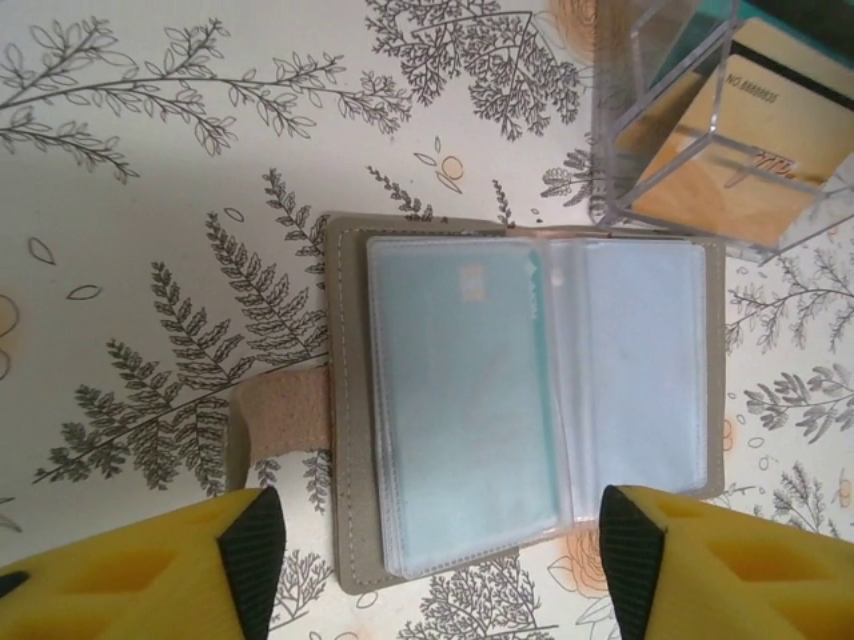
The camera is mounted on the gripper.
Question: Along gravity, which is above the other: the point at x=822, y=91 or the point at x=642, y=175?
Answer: the point at x=822, y=91

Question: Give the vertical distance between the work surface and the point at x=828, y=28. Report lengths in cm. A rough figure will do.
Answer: 5 cm

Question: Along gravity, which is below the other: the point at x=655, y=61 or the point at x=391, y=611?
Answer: the point at x=391, y=611

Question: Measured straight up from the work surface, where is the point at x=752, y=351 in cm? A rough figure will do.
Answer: 0 cm

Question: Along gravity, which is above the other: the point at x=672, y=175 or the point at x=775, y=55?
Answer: the point at x=775, y=55

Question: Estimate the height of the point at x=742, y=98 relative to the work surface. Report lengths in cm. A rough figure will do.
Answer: 4 cm

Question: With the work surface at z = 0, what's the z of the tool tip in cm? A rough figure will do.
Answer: 6 cm

